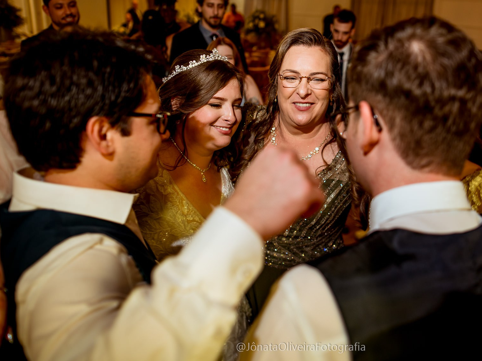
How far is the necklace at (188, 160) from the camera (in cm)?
105.0
